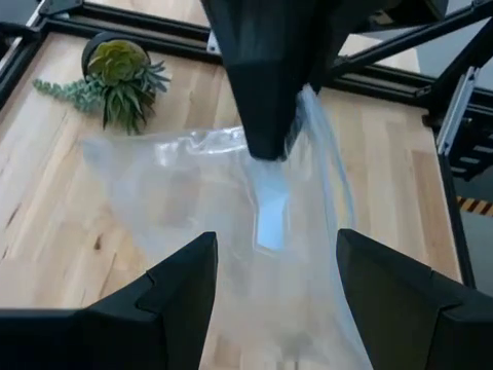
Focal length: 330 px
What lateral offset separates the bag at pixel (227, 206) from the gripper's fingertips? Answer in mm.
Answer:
44 to the left
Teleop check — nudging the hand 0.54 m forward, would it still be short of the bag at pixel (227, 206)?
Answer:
no
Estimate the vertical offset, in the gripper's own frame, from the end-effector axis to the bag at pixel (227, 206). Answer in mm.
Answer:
135 down
